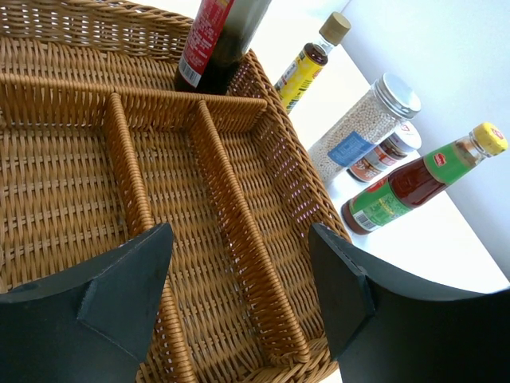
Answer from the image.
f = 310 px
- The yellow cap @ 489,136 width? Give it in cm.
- 3.2 cm
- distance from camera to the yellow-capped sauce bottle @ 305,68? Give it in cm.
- It's 39.3 cm away.
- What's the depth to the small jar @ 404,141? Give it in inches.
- It's 16.4 in away.
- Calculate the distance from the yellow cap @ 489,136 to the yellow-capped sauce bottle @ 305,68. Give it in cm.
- Looks like 21.4 cm.
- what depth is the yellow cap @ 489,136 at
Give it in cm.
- About 29.3 cm from the camera.
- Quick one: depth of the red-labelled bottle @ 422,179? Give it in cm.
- Maybe 33.9 cm.
